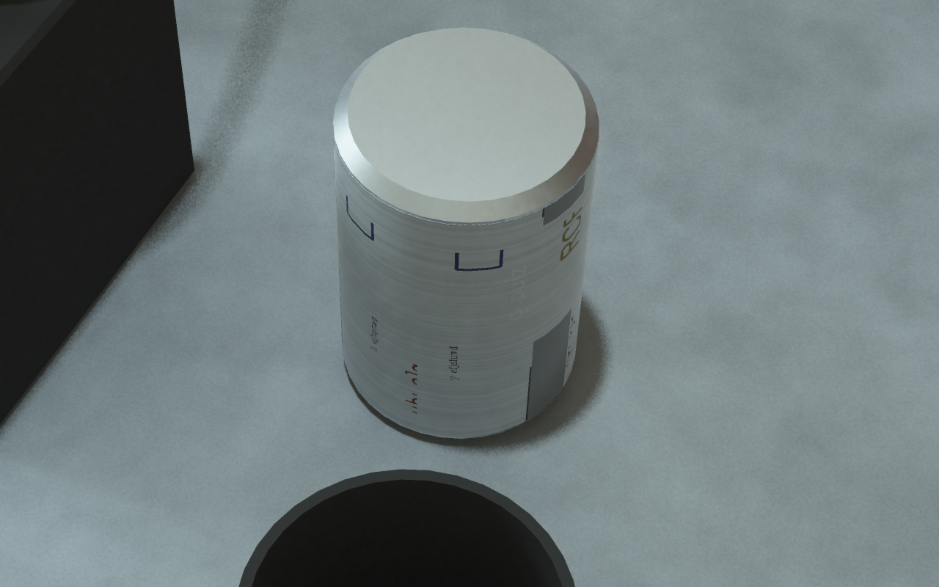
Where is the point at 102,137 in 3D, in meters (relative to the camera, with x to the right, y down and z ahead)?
(-0.112, -0.047, 0.616)

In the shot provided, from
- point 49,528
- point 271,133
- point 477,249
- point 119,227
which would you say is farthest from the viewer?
point 271,133

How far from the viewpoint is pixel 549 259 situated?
0.57 m

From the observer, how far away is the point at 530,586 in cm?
50.2

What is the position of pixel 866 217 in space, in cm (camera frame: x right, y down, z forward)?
(13.4, -2.6, 68.5)

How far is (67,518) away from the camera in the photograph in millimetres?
604

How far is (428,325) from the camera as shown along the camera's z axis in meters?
0.58

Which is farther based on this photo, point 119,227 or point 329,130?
point 329,130

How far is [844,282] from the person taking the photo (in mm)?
668

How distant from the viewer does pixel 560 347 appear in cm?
60.9

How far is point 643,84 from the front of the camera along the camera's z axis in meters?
0.72

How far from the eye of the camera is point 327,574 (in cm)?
51.5

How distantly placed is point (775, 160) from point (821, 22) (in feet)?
0.24

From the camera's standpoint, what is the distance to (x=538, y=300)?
0.58 m

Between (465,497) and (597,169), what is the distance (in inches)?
8.93

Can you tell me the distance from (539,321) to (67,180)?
14.7cm

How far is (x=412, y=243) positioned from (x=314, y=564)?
0.315ft

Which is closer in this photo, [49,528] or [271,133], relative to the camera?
[49,528]

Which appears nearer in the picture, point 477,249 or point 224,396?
point 477,249

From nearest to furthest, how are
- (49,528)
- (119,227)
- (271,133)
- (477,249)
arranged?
(477,249) < (49,528) < (119,227) < (271,133)

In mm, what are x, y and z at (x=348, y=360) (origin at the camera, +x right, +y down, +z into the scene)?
(-37, 21, 627)

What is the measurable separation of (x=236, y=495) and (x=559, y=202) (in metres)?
0.14

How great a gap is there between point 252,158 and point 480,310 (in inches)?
6.11
